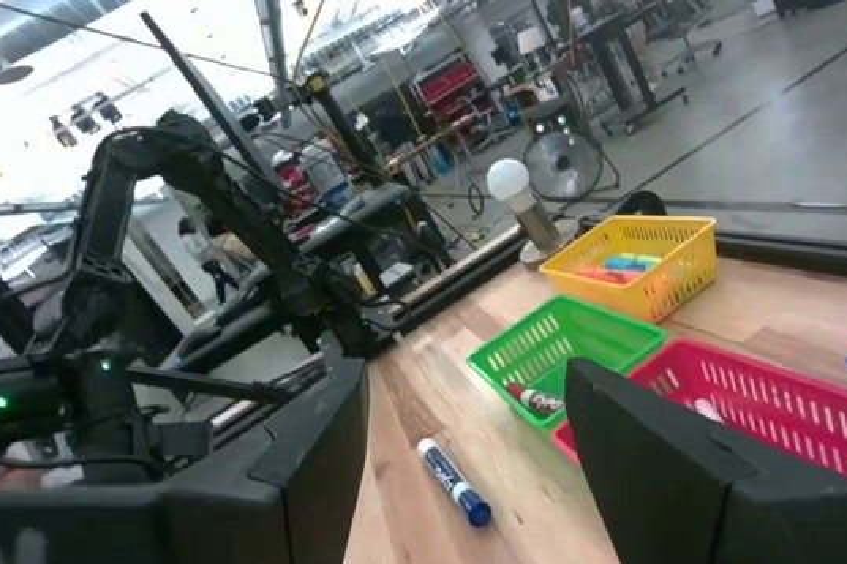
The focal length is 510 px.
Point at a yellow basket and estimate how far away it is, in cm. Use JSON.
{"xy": [673, 277], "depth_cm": 44.7}
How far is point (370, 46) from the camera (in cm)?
375.9
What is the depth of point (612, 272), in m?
0.521
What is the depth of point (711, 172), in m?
2.868
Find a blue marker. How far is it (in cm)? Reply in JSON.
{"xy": [476, 511], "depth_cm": 36.3}
